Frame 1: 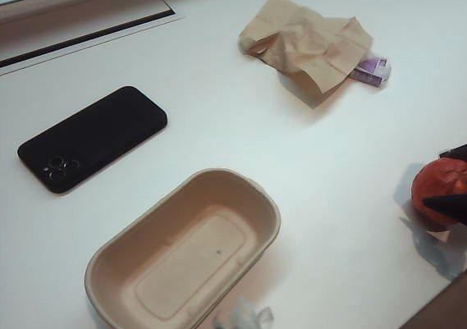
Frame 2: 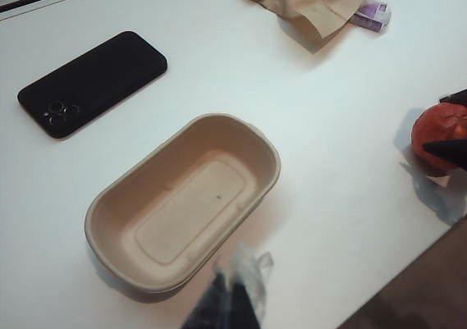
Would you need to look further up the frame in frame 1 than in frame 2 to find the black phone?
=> no
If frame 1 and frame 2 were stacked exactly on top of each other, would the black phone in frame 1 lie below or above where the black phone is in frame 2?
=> below
